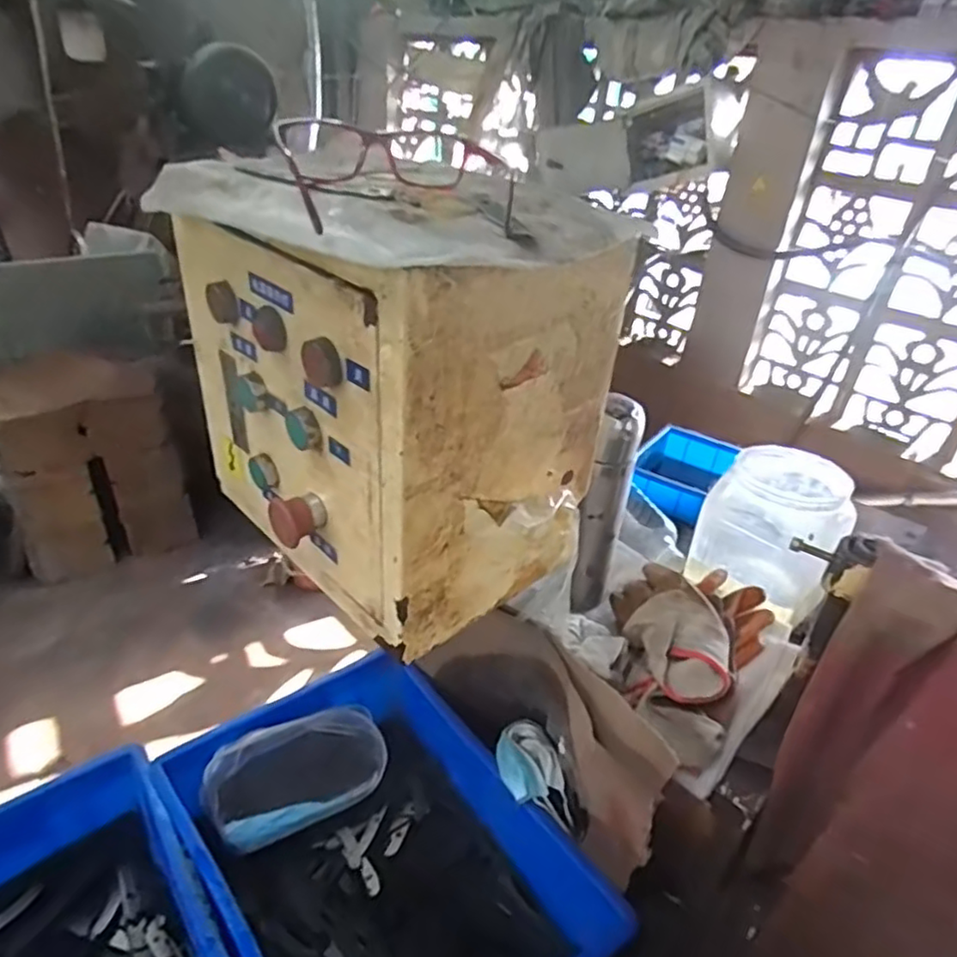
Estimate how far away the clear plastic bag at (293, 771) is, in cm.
74.2
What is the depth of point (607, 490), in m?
0.65
